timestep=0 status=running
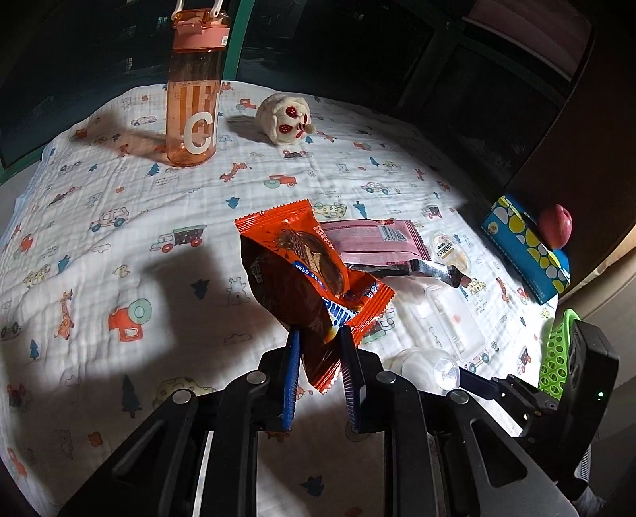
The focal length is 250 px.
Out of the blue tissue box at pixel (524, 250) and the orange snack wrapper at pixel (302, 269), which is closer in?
The orange snack wrapper
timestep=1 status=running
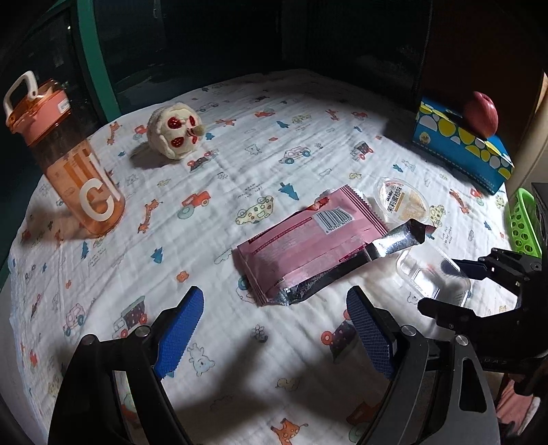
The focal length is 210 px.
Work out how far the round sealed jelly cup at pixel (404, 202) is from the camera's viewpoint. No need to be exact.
Roughly 193 mm
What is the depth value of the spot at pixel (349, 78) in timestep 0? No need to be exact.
Roughly 522 mm
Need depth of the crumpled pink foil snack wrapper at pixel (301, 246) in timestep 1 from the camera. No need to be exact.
Roughly 163 mm
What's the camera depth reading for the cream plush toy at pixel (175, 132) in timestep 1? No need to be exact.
Roughly 245 mm
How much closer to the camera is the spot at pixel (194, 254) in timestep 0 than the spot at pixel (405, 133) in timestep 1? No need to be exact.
128 mm
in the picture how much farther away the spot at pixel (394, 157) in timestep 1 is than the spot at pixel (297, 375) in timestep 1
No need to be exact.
Roughly 150 mm
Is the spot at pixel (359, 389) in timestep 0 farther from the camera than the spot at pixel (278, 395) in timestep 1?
No
